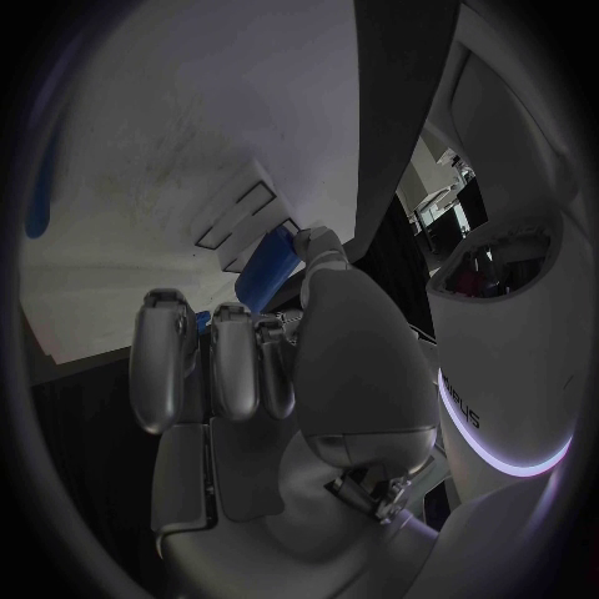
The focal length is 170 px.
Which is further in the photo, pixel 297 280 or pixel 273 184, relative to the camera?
pixel 297 280

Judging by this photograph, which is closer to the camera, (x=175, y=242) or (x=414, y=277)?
(x=175, y=242)

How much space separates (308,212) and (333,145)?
67 millimetres

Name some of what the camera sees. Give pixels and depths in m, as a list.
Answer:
- bar [268, 278]: 0.125 m

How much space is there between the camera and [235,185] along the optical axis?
80mm

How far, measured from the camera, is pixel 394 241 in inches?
44.69

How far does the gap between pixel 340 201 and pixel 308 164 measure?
75 millimetres

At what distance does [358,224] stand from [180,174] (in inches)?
10.31

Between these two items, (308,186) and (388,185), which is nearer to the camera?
(308,186)

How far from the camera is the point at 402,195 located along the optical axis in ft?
3.482

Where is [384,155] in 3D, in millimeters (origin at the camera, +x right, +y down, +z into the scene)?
(82, -105, 119)

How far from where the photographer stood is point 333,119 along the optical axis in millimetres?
72

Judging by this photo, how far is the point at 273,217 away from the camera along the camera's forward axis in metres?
0.106

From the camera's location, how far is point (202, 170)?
0.218ft

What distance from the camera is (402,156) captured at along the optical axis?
0.128 metres

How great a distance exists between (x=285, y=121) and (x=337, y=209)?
0.124 metres

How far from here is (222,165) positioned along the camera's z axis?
7.0 centimetres

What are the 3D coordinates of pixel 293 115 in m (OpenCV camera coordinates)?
(-0.001, -0.071, 0.063)
